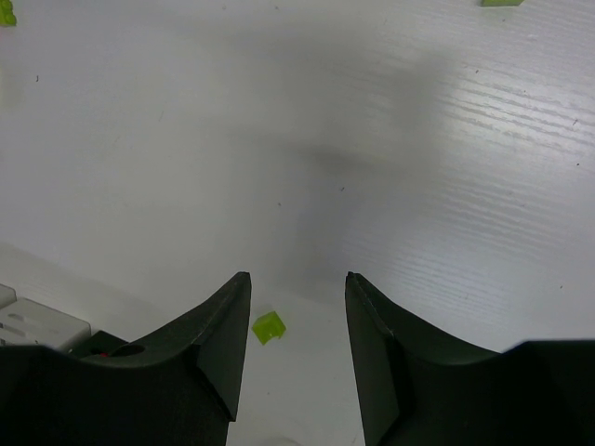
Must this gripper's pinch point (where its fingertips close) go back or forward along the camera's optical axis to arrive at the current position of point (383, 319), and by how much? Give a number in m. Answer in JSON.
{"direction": "back", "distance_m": 0.054}

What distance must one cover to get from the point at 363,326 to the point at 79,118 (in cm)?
24.8

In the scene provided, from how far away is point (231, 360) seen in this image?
107mm

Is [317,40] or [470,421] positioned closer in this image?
[470,421]

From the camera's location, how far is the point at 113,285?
0.958 ft

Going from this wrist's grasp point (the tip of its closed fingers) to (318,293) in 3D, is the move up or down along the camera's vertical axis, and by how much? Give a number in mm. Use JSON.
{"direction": "down", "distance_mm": 22}

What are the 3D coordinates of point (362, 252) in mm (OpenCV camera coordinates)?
(35, 15, 223)

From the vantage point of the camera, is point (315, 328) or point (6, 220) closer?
point (315, 328)

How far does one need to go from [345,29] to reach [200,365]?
0.177m

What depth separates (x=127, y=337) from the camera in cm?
30.7

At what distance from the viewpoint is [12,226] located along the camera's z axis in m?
0.303

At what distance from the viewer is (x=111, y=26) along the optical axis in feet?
0.729

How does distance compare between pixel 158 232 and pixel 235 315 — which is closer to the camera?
pixel 235 315

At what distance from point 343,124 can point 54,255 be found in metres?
0.262

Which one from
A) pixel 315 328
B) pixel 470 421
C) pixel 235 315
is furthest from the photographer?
pixel 315 328

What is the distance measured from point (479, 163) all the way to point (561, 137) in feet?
0.124

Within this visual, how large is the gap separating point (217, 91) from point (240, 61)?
0.023 metres

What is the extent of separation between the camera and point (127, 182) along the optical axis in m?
0.256

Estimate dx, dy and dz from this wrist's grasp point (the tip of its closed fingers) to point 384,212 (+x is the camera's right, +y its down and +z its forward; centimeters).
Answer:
(4.9, -3.0, 6.2)

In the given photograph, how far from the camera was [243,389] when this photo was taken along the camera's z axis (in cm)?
28.9

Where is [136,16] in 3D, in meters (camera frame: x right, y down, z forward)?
(-0.100, -0.126, 0.216)

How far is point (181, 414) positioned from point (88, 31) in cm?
25.3

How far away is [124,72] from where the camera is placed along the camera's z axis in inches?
9.03

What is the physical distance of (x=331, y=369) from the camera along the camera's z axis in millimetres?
258

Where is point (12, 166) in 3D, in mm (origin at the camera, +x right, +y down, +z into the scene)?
(-227, -47, 282)

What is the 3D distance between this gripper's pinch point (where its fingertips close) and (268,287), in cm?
10.6

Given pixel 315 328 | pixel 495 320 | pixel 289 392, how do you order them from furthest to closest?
pixel 289 392 → pixel 315 328 → pixel 495 320
